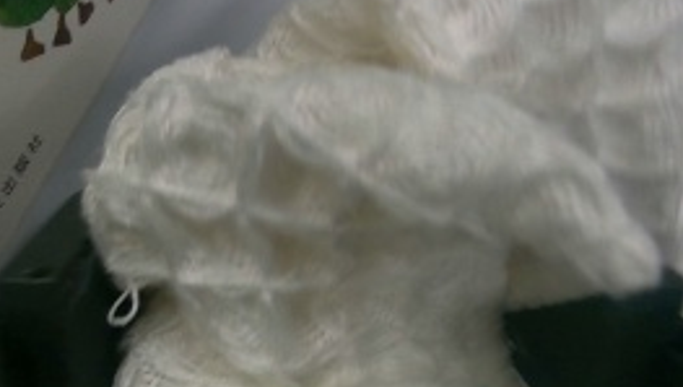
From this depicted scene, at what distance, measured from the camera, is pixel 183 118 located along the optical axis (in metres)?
0.074

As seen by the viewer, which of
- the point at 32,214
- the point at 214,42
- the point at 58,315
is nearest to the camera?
the point at 58,315

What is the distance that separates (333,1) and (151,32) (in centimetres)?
7.2

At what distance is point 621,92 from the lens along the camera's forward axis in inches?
3.73

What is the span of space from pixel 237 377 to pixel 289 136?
34 mm

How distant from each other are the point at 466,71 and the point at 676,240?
1.73 inches

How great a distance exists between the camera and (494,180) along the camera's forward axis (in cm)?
7.2

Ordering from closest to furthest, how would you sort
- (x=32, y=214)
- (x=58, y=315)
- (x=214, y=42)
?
1. (x=58, y=315)
2. (x=32, y=214)
3. (x=214, y=42)

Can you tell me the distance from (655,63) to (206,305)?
7.9cm

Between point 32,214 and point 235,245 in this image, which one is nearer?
point 235,245

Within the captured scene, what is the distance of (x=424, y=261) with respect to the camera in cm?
7.8

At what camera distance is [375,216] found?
0.244 ft

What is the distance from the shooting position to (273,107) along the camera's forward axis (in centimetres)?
7.2

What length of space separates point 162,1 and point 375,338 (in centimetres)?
11.1

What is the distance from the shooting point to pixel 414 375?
0.263ft

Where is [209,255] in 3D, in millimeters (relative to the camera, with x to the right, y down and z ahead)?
(-18, 9, 76)

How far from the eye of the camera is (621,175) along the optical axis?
9.6cm

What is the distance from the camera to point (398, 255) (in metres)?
0.077

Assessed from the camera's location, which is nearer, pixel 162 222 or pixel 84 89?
pixel 162 222

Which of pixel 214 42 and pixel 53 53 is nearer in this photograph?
pixel 53 53

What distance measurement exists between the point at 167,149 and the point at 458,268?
4.3cm

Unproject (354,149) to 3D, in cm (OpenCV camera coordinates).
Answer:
(0.1, -0.5, 7.2)

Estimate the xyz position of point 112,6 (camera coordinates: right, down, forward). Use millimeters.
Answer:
(-54, -44, 130)
